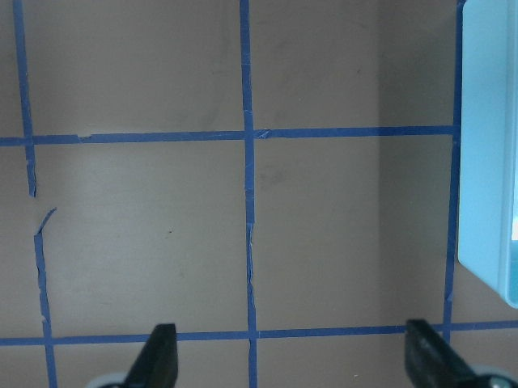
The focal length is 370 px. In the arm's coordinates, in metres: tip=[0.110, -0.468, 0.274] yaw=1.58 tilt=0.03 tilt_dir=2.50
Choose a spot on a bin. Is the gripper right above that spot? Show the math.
Bin: pixel (485, 161)
Going straight down, the gripper lands at: (268, 226)
Offset right in the picture ≈ 0.221 m
Offset up in the picture ≈ 0.073 m
Picture right, in the arm's axes = (cos(yaw), sin(yaw)) = (cos(1.58), sin(1.58)) = (-0.009, 1.000)
Picture up, in the arm's axes = (-sin(yaw), cos(yaw)) = (-1.000, -0.009)
Move = offset right × picture right + offset up × picture up = 0.221 × (-0.009, 1.000) + 0.073 × (-1.000, -0.009) = (-0.075, 0.220) m
New position = tip + move = (0.110, -0.468) + (-0.075, 0.220) = (0.035, -0.248) m
Length of the move = √((-0.075)² + 0.220²) = 0.232 m
Lined up (within 0.02 m)? 0.232 ≥ 0.02, so no
